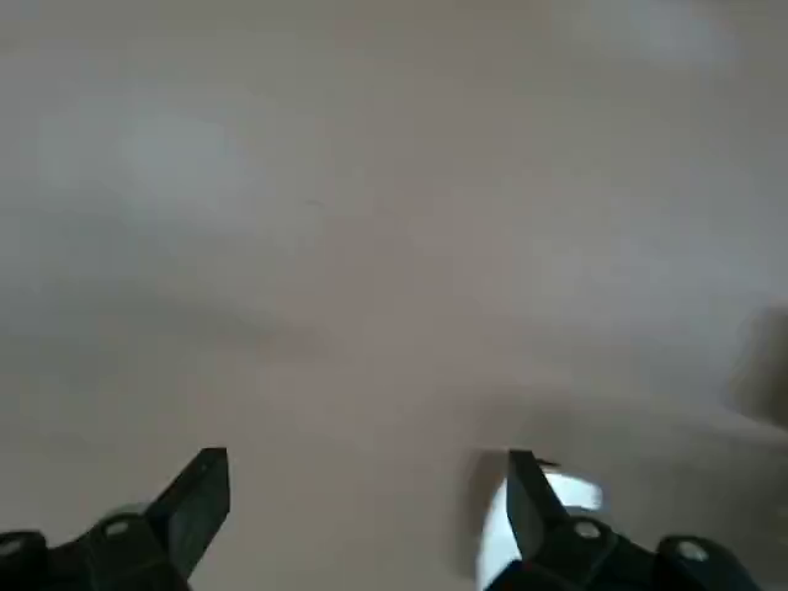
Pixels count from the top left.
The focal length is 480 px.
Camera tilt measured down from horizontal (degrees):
85 deg
